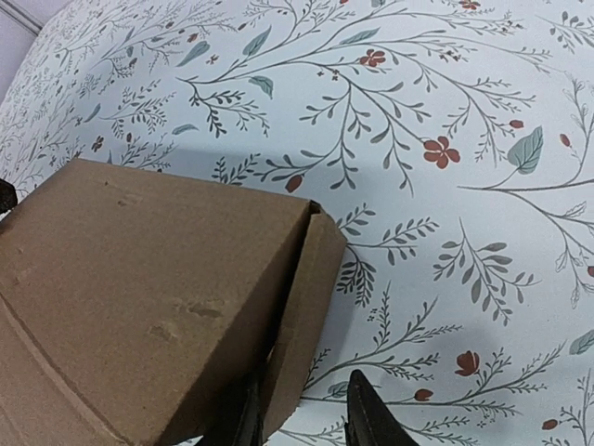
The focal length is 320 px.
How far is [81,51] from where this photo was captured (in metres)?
0.336

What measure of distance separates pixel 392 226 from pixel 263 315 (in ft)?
0.272

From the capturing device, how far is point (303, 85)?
0.186 m

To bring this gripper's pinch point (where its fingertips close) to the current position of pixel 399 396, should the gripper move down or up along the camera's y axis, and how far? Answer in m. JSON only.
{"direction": "down", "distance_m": 0.028}

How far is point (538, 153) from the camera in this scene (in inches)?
5.15

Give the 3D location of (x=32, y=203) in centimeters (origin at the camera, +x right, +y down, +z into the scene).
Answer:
(-15.3, -1.0, 13.8)

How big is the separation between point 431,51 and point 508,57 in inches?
1.99

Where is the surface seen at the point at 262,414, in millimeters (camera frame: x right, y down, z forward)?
(-12, 65, 92)

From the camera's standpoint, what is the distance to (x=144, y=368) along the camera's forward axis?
6.8 centimetres

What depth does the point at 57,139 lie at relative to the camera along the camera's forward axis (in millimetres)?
285

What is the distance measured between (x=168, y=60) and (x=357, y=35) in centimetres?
16.7

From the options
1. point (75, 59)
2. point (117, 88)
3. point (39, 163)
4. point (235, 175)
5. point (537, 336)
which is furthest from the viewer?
point (75, 59)

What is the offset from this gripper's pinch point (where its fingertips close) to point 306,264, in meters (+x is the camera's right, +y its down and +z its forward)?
(0.002, -0.038, 0.012)

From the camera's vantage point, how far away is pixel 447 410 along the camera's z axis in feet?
0.386

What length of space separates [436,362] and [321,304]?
6.2 cm

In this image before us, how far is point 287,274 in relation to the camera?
0.339 feet

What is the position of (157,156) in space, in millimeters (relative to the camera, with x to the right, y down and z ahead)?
(-103, -47, 212)

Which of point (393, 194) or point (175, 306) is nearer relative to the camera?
point (175, 306)

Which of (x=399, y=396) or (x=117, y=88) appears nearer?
(x=399, y=396)

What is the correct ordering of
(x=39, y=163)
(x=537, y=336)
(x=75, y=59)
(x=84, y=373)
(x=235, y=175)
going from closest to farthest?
(x=84, y=373) < (x=537, y=336) < (x=235, y=175) < (x=39, y=163) < (x=75, y=59)

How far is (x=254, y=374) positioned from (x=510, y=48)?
0.221 metres

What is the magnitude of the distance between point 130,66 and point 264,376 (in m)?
0.312

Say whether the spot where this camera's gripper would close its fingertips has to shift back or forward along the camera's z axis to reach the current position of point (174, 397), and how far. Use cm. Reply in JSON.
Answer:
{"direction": "back", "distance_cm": 3.1}

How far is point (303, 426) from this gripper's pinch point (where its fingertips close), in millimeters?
66

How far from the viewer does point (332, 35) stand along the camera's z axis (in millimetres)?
190

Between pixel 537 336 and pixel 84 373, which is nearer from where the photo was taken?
pixel 84 373

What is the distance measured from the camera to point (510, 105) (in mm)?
141
